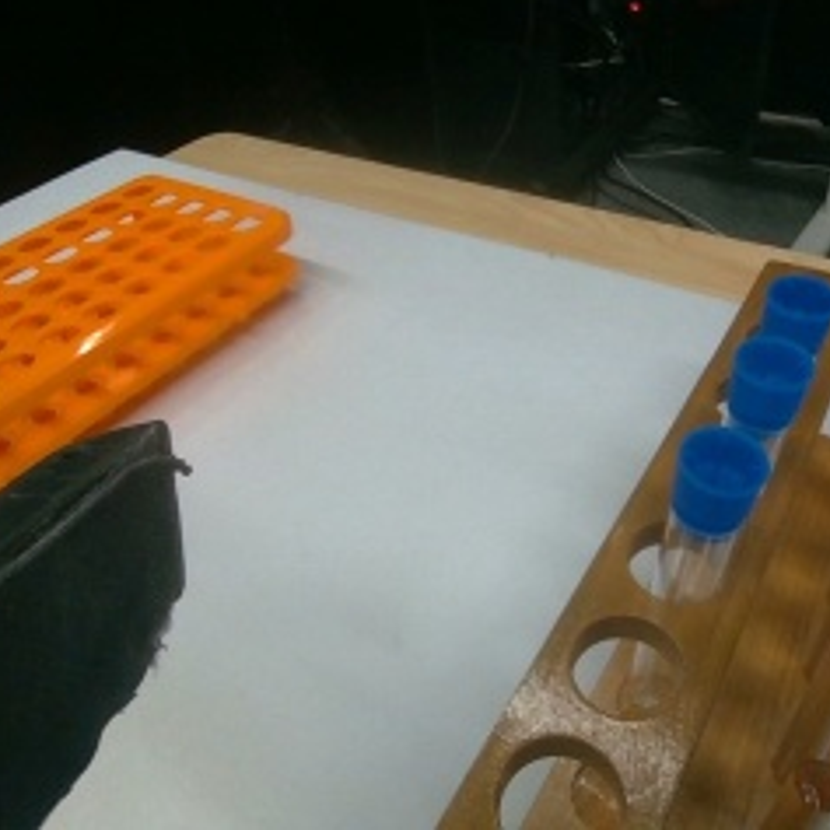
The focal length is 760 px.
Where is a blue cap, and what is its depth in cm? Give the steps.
Location: (723, 471)
Edges: (702, 529), (734, 432)
Span in the image = √((734 − 702)² + (529 − 432)²) = 102 px
True span ≈ 1.9 cm
Distance = focal length × true span / span in the image = 760 × 1.9 / 102 = 14.2 cm
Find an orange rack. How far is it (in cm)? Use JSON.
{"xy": [1, 358], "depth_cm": 32.0}
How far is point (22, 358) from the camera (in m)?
0.322
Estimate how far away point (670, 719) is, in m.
0.143
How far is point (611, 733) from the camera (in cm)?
14.2
